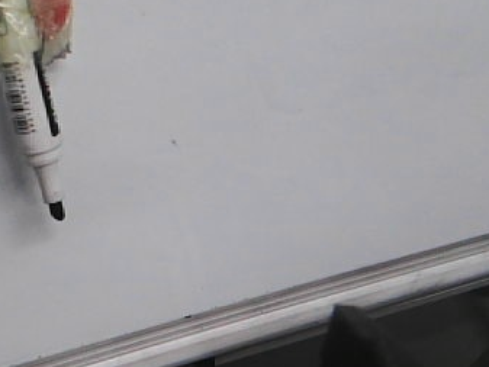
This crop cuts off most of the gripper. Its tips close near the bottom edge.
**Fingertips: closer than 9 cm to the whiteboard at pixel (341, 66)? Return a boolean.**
False

